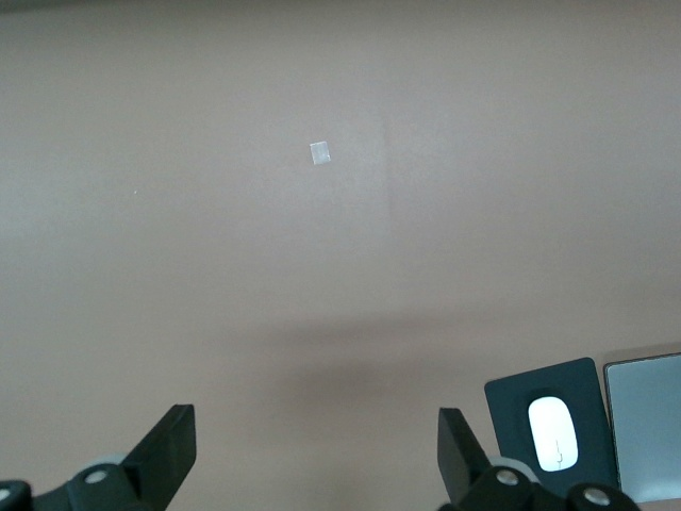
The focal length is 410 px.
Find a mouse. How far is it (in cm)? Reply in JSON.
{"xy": [551, 426], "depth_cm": 58.6}
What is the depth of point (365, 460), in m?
0.626
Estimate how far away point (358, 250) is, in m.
0.597
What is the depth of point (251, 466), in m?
0.636
